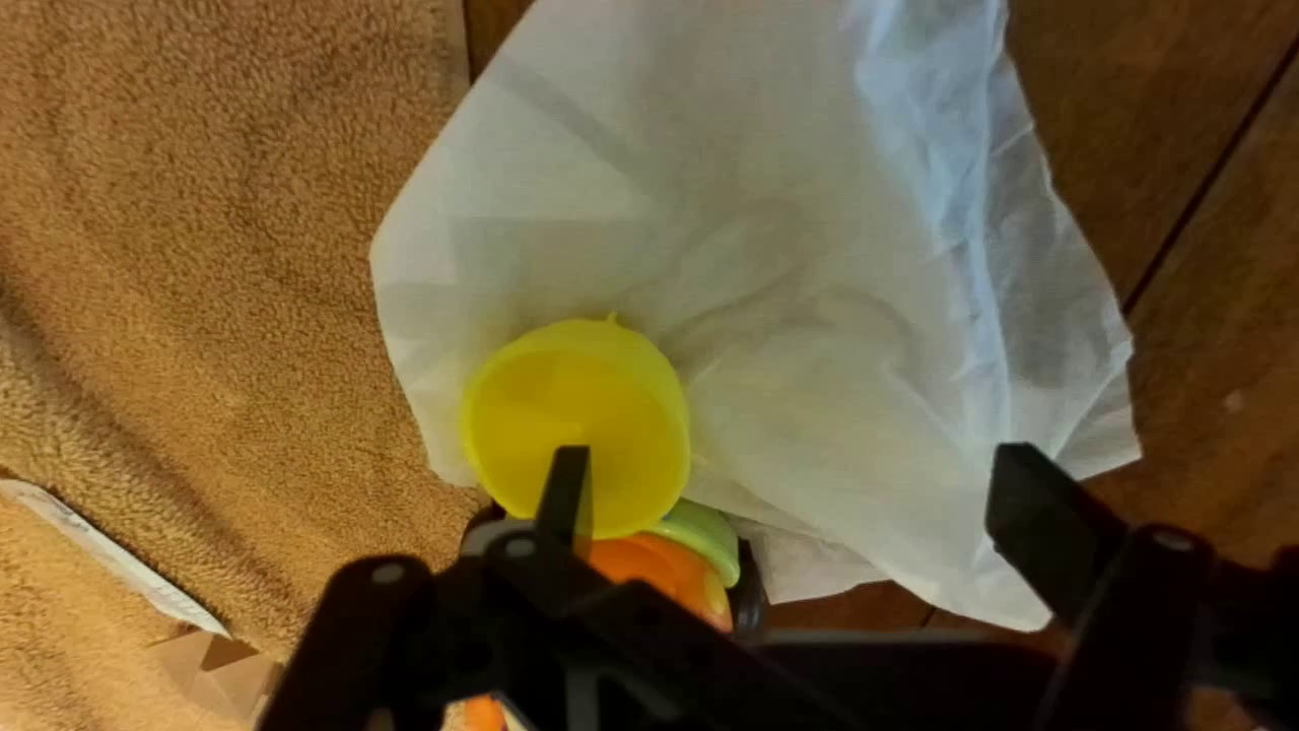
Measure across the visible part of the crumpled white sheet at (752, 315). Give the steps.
Actual size ~ 18.9 cm
Opposite edges: (380, 315), (1121, 315)
Size in pixels = 1121 - 380 = 741 px
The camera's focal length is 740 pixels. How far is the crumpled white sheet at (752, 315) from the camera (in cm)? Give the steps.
Distance from the camera = focal length * actual size / size in pixels = 740 * 18.9 / 741 = 18.9 cm
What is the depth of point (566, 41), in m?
0.16
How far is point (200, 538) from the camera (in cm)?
24.9
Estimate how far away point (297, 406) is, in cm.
23.3
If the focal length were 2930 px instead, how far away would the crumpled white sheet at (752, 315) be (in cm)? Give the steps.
Distance from the camera = focal length * actual size / size in pixels = 2930 * 18.9 / 741 = 74.7 cm
